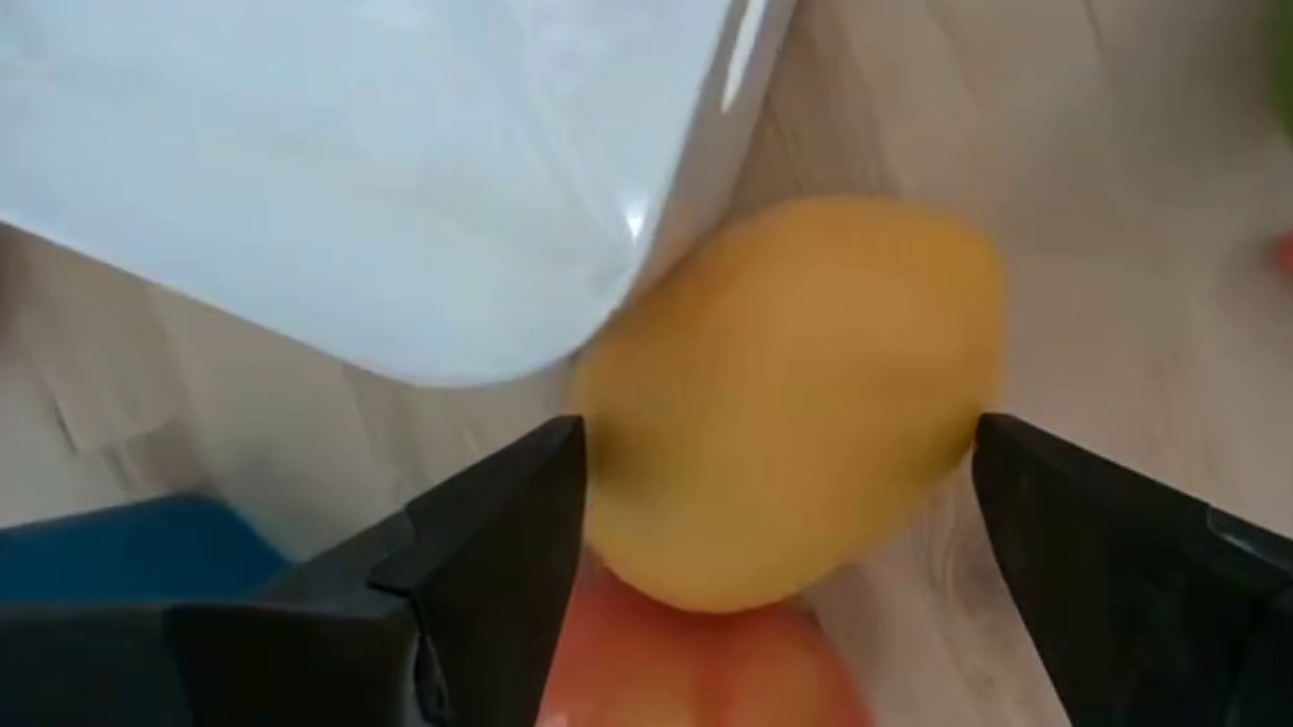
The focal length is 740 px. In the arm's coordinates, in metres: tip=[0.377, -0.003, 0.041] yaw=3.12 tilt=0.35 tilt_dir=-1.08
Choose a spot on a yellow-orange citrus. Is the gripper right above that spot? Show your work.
Yellow-orange citrus: at (789, 400)
Where the gripper would land: (781, 453)
Offset right in the image ≈ 0.002 m
Offset up in the image ≈ 0.008 m
Image right, in the arm's axes = (cos(yaw), sin(yaw)) = (cos(3.12), sin(3.12)) = (-1.000, 0.022)
Image up, in the arm's axes = (-sin(yaw), cos(yaw)) = (-0.022, -1.000)
Move = offset right · image right + offset up · image up = 0.002 · (-1.000, 0.022) + 0.008 · (-0.022, -1.000) = (-0.002, -0.008) m
New position = tip + move = (0.377, -0.003) + (-0.002, -0.008) = (0.375, -0.011) m
Distance to move = √((-0.002)² + (-0.008)²) = 0.008 m
Lined up (within 0.02 m)? 0.008 < 0.02, so yes
